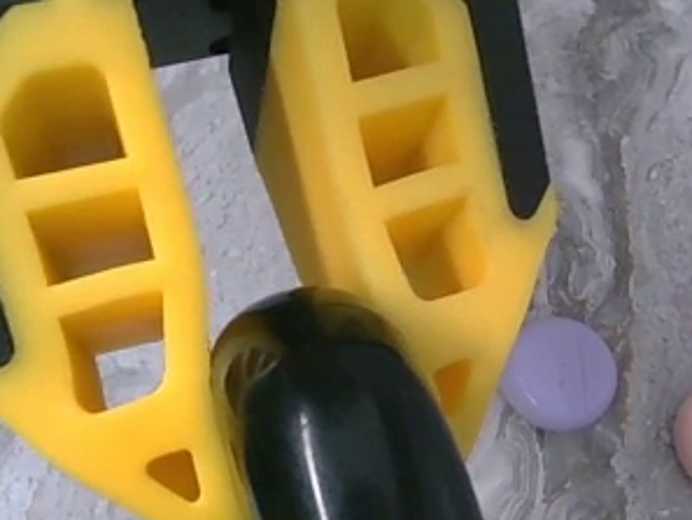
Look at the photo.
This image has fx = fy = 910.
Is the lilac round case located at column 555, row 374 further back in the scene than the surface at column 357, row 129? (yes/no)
yes

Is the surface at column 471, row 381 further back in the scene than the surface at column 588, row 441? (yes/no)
no

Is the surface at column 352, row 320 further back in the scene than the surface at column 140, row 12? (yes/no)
no

